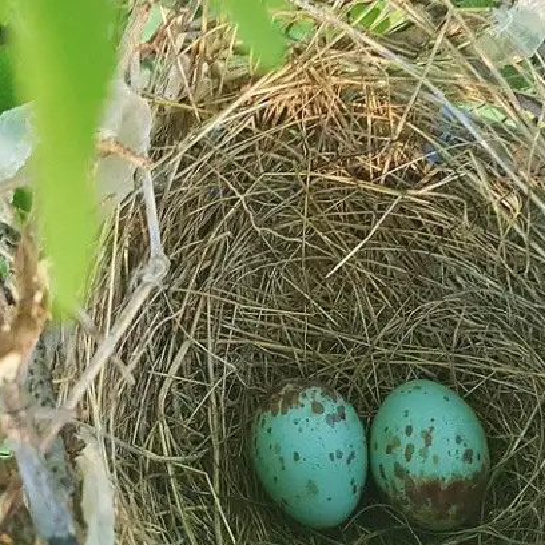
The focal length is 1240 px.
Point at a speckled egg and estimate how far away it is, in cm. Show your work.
Position in the image: (429, 454)
Edges: (408, 384), (452, 528)
Apparent size = sqrt((452 - 408)^2 + (528 - 384)^2) = 151 px
Physical size: about 2.9 cm
Depth = focal length * physical size / apparent size = 1240 * 2.9 / 151 = 23.8 cm
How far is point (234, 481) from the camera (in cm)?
24.3
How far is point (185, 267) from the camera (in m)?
0.228
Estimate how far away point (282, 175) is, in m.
0.236
